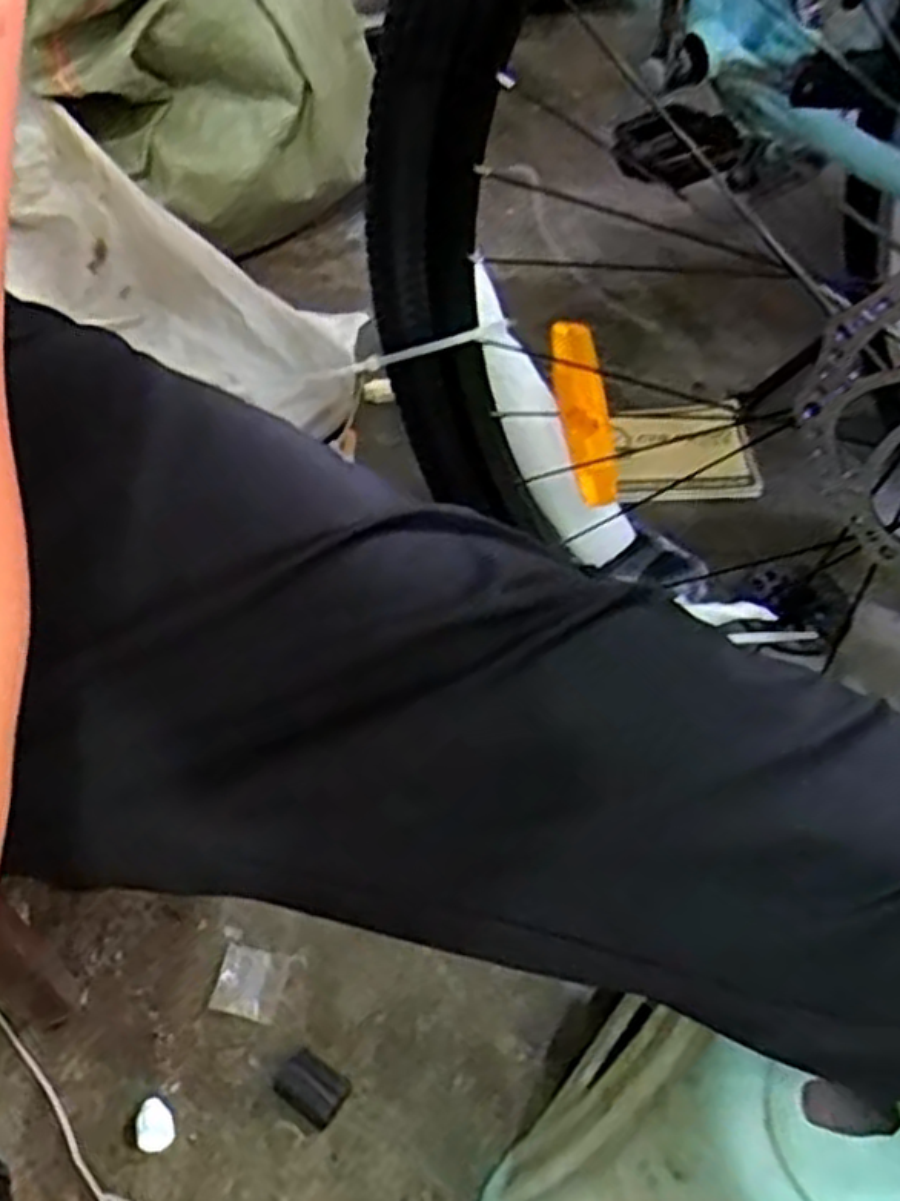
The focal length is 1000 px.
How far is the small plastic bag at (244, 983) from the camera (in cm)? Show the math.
Edge pixels: (259, 948), (240, 1019)
True size ≈ 4.2 cm
Size in pixels = √((259 − 240)² + (1019 − 948)²) = 73 px
Depth = focal length × true size ÷ size in pixels = 1000 × 4.2 ÷ 73 = 57.5 cm
